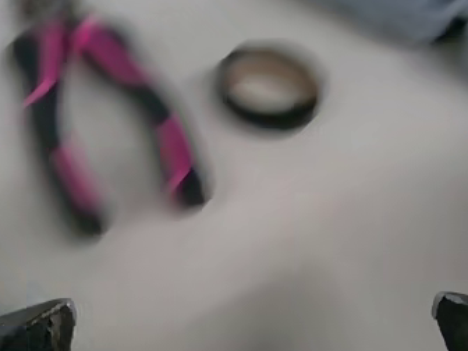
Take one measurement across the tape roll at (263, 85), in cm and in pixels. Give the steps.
Real size ~ 4.1 cm
Edge pixels: (216, 80), (319, 93)
Size in pixels = sqrt((319 - 216)**2 + (93 - 80)**2) = 104 px
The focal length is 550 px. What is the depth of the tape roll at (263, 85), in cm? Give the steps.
Depth = focal length * real size / size in pixels = 550 * 4.1 / 104 = 21.7 cm
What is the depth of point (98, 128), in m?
0.190
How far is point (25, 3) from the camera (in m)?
0.225
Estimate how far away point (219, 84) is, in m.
0.213
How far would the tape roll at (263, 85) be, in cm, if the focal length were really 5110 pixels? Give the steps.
Depth = focal length * real size / size in pixels = 5110 * 4.1 / 104 = 201.5 cm
